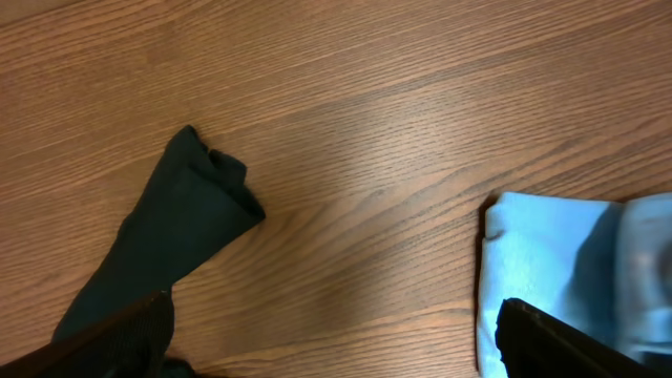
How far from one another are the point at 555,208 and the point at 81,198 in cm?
45.1

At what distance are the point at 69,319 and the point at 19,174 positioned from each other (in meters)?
0.159

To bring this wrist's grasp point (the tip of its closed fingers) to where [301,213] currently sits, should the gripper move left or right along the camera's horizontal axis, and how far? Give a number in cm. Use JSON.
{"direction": "left", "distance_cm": 3.3}

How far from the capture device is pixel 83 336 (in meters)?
0.066

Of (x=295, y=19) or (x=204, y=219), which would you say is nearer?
(x=204, y=219)

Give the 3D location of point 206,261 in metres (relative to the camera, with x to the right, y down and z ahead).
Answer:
(-0.127, 0.070, 0.331)

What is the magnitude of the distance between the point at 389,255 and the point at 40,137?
365 mm

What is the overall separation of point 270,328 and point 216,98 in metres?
0.228

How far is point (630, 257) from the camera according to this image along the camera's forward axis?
278 mm

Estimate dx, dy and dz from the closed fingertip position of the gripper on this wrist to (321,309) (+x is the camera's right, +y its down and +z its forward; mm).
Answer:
(-14, 80, 230)

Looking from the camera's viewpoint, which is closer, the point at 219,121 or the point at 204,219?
the point at 204,219

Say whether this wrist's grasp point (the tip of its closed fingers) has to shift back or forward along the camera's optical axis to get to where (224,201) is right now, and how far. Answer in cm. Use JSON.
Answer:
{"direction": "forward", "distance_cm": 19.4}

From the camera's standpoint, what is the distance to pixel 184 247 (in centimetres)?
29.7

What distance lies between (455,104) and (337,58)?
0.118m

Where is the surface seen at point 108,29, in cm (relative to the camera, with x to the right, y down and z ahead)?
(-22.5, -15.7, 33.2)

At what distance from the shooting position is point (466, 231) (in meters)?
0.317

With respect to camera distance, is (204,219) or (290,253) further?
(290,253)

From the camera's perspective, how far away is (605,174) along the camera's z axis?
309 millimetres

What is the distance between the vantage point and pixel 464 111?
0.315 meters

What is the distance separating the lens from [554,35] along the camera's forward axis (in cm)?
30.9

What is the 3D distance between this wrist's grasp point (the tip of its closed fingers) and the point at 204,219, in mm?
226

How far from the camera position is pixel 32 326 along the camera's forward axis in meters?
0.341

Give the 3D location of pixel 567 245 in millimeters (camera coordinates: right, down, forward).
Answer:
(202, 49, 296)

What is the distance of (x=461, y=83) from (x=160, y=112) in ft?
0.948

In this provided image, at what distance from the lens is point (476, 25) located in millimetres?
313
